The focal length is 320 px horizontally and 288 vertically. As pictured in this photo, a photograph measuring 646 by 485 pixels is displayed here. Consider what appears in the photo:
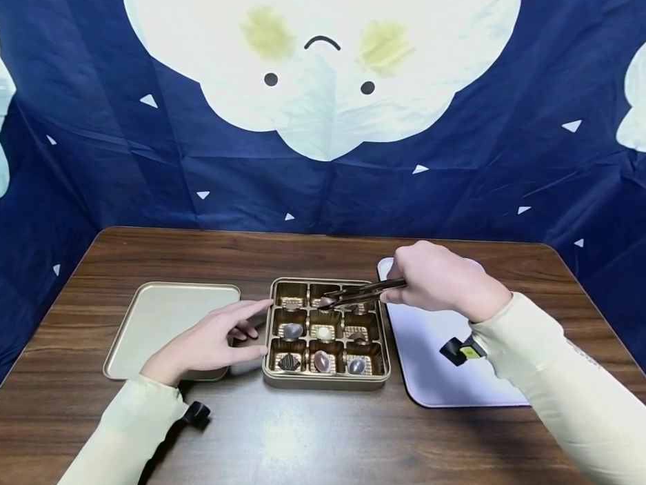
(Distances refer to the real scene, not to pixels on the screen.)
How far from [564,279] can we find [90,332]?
0.910 m

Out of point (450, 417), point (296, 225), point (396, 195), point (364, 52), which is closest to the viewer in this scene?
point (364, 52)

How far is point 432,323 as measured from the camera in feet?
1.910

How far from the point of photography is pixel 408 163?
55.6cm

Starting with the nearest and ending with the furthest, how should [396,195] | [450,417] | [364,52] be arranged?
[364,52] < [450,417] < [396,195]

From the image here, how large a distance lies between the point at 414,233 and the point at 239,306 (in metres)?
0.453

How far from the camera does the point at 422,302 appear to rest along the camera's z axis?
1.219 feet

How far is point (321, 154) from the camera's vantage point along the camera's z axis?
544mm

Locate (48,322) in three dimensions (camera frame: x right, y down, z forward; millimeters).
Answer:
(-466, 150, 525)

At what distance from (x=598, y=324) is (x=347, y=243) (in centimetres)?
48.9

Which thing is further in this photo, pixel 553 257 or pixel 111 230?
pixel 553 257

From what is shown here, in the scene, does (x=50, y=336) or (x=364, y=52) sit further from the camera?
(x=50, y=336)

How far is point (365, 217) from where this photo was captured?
2.211 ft

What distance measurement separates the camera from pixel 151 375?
0.397m

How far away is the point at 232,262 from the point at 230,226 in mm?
99

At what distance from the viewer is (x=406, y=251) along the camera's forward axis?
1.286ft

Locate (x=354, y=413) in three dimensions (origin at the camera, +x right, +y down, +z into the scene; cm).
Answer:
(4.6, 27.5, 47.5)

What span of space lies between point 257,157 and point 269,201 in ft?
0.391

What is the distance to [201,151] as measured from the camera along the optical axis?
1.748 feet

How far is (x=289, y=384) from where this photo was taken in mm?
493

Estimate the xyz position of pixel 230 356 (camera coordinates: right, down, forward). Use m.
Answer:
(-0.122, 0.167, 0.423)

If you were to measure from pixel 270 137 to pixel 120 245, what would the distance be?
1.334 ft

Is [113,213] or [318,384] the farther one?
[113,213]
